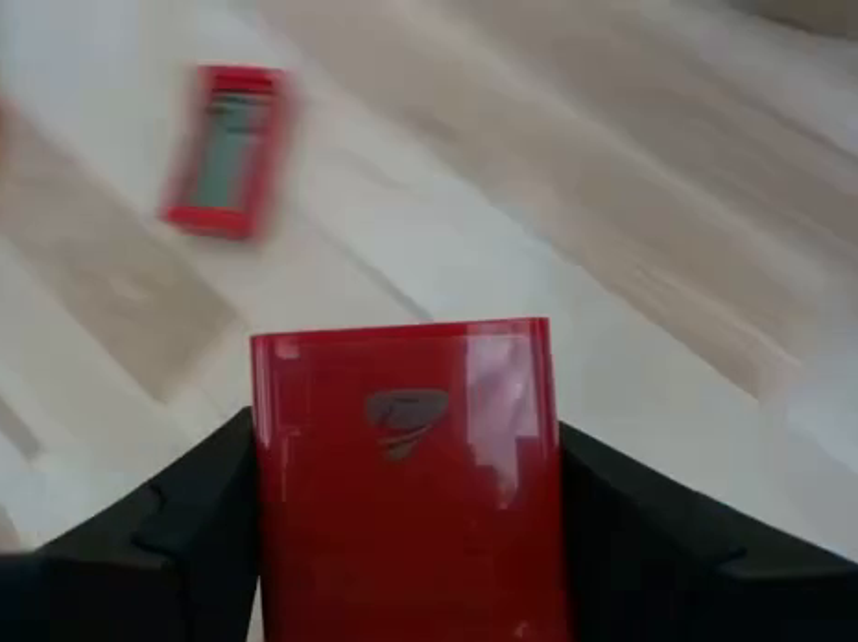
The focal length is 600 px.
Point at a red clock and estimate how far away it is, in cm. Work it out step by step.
Pixel: (224, 152)
Edge pixels: (210, 236), (250, 68)
Size in the image = √((250 - 210)² + (236 - 68)²) = 173 px
Actual size ≈ 6.6 cm
Depth = focal length × actual size / size in the image = 600 × 6.6 / 173 = 22.9 cm
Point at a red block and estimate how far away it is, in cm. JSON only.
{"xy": [412, 489], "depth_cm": 8.4}
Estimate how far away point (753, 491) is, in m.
0.180
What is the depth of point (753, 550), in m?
0.059
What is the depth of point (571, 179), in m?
0.206
